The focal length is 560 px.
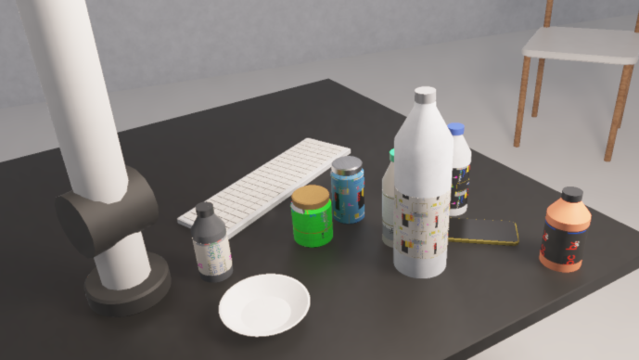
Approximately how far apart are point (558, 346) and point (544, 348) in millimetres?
40

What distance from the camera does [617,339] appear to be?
159.2 cm

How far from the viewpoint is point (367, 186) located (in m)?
1.211

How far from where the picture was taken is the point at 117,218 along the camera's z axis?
2.709 feet

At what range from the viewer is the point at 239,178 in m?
1.275

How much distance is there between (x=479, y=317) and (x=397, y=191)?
0.224 m

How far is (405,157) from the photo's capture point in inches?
33.00

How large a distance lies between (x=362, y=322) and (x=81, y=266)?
53.2cm

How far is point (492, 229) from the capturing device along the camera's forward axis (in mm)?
1029

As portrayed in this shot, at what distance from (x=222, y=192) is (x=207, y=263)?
0.922 ft

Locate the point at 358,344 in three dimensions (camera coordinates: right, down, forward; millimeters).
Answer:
(56, 238, 811)

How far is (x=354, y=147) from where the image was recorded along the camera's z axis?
1378mm

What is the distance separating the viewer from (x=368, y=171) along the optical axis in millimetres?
1269

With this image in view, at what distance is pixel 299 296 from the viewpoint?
88.6 centimetres

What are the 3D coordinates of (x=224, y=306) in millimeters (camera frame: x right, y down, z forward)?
(-148, 197, 867)

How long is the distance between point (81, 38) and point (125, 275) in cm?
37.5

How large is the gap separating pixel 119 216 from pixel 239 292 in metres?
0.225

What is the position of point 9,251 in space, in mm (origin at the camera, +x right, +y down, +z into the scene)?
(-604, 140, 1069)
